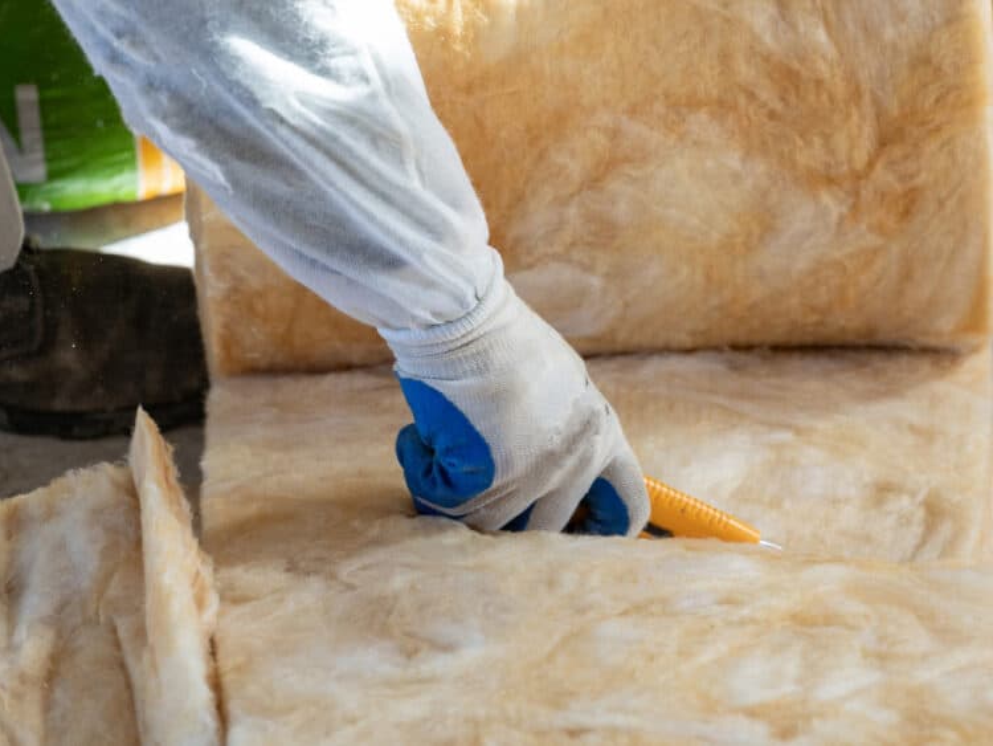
Tell me the distance from the camera to the white work glove. No need to be exact.
31 inches
Tell me which of the spot at 513,64 and the spot at 502,636 is more distant from the lens.
The spot at 513,64
Compute the depth of the orange knife handle in camera coordinates. No need to be exact.
34 inches
Tell me the distance from the viewpoint to the spot at 949,39. No need to be exact.
37 inches
What depth does the camera see the spot at 681,403 at? No need to be exact.
38 inches
